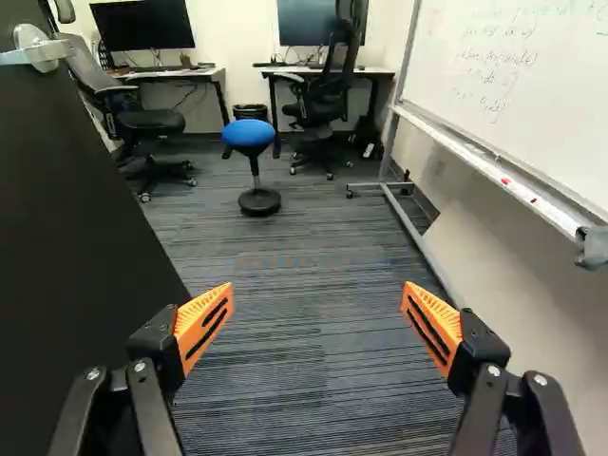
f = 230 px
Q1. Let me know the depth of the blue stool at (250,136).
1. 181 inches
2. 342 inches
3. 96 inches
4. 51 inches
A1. 4. 51 inches

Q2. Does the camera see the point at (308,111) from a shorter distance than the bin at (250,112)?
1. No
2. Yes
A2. 2. Yes

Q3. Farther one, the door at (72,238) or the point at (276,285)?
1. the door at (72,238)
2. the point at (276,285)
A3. 2. the point at (276,285)

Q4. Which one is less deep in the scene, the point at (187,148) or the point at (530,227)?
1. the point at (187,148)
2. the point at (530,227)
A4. 2. the point at (530,227)

